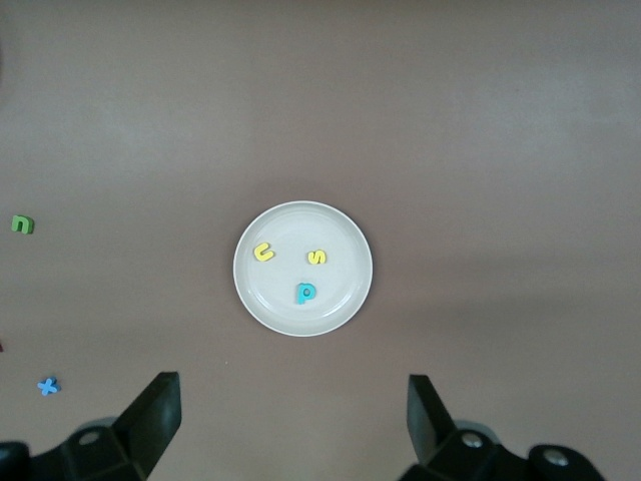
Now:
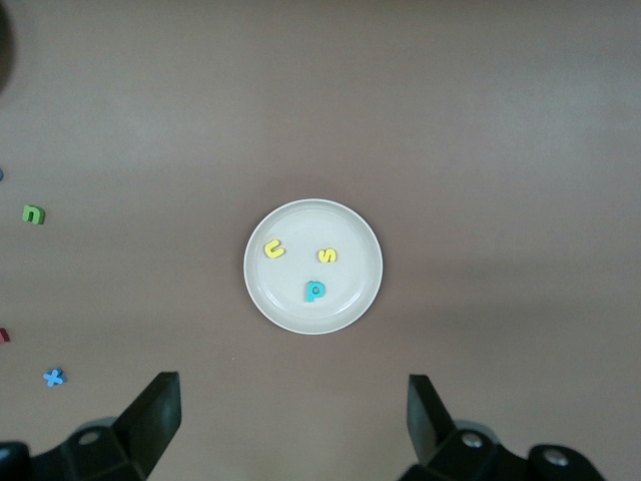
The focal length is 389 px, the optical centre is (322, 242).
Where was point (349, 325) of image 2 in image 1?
[341, 326]
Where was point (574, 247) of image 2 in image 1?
[564, 241]
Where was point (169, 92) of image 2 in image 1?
[154, 99]
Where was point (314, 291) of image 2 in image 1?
[305, 293]
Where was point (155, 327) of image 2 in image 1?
[148, 333]
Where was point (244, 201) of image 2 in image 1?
[233, 205]
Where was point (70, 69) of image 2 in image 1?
[55, 78]
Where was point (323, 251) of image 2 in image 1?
[312, 252]
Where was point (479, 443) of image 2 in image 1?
on the gripper
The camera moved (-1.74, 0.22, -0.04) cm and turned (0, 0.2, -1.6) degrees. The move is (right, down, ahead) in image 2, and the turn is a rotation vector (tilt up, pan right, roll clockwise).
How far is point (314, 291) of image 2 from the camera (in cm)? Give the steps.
Match in image 1: (305, 293)
Lens distortion: small
Corrected for the turn = (305, 293) rotated by (0, -0.2, 1.6) degrees = (302, 292)
Disparity in x = 302 - 314 = -12 px
Pixels from centre = 302 - 322 = -20 px
Depth = (focal length × move right - pixels from centre × move ahead) / disparity = (389 × (-1.74) - (-20) × (-0.04)) / (-12) = (-676.86 - 0.8) / (-12) = -677.66 / (-12) = 56.5 cm
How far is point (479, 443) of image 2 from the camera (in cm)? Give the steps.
Match in image 1: it moves with the camera, so can't triangulate
Estimated depth ≈ 10.2 cm
